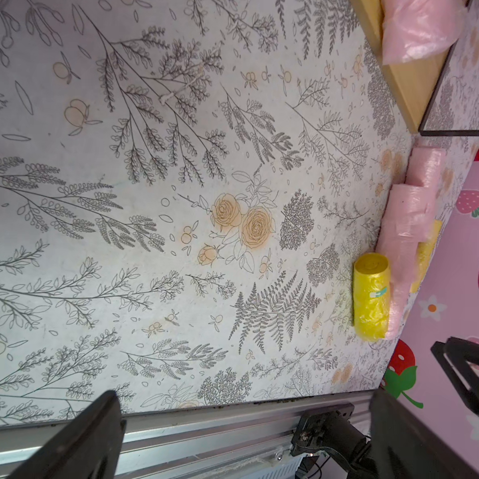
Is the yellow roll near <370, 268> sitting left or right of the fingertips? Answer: Right.
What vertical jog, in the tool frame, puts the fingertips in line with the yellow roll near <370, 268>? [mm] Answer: Down by 109 millimetres.
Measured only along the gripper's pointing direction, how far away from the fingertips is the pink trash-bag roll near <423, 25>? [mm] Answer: 248 millimetres.
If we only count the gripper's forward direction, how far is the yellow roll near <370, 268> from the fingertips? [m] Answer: 0.267 metres.
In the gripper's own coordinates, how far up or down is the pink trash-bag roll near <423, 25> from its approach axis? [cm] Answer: Up by 14.9 centimetres.
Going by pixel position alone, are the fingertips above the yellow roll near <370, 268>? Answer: No.
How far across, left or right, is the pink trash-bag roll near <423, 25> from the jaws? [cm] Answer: Right by 16.2 centimetres.
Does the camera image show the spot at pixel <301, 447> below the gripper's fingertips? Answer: Yes.
